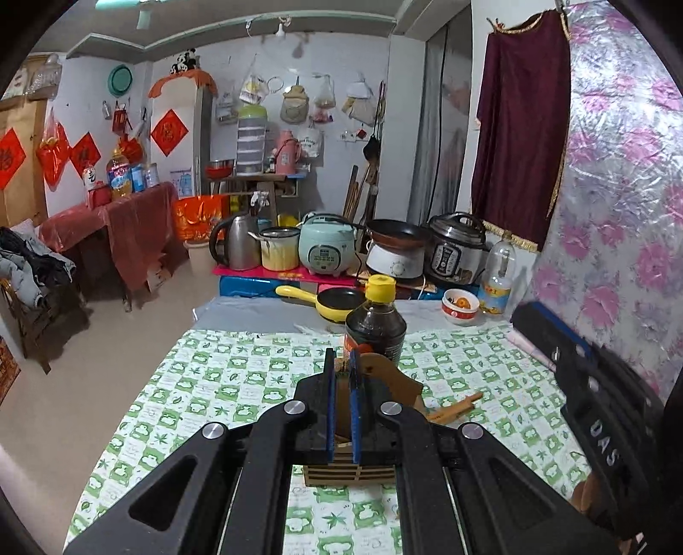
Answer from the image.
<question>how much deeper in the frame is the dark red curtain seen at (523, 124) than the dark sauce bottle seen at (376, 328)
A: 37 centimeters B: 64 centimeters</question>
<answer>A</answer>
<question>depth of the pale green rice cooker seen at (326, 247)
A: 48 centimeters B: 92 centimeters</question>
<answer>B</answer>
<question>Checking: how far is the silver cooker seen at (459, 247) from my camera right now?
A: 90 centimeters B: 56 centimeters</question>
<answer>A</answer>
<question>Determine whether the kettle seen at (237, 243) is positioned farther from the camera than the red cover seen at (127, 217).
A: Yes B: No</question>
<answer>B</answer>
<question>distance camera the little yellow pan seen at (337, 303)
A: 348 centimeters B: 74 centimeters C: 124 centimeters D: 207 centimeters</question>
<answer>B</answer>
